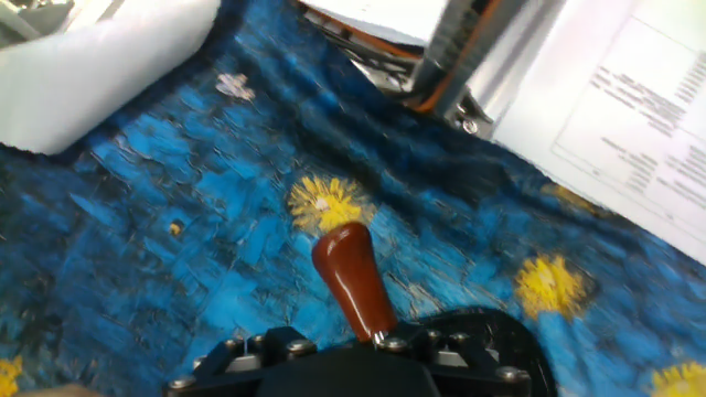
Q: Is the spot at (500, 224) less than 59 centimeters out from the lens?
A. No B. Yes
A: B
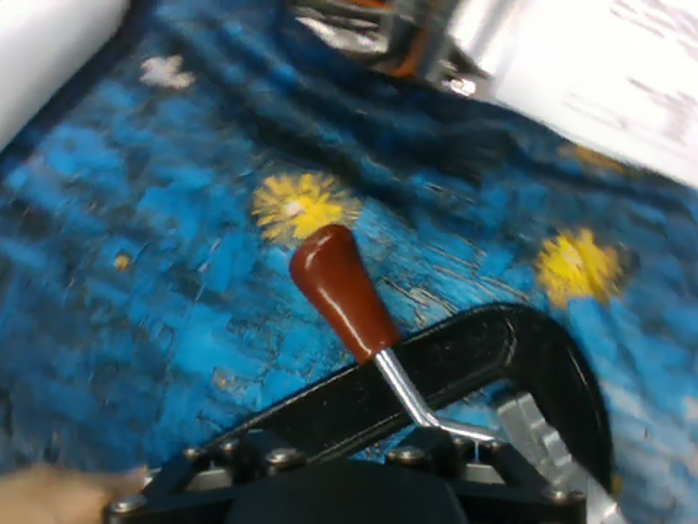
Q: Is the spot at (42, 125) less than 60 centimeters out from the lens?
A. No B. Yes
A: B
